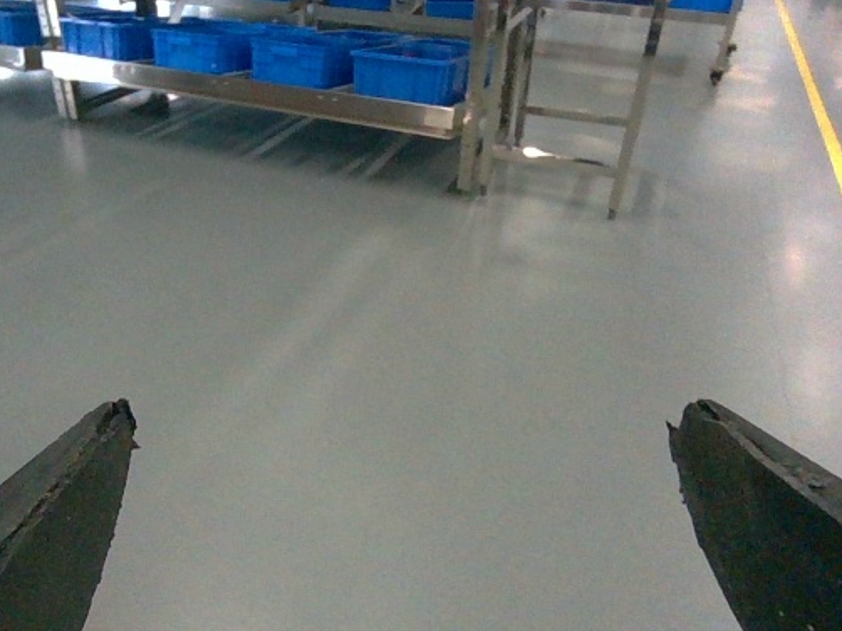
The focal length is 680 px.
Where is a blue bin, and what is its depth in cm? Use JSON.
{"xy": [425, 73], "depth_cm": 226.2}
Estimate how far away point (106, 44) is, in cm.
275.9
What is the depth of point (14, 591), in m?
0.07
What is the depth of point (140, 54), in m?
2.81
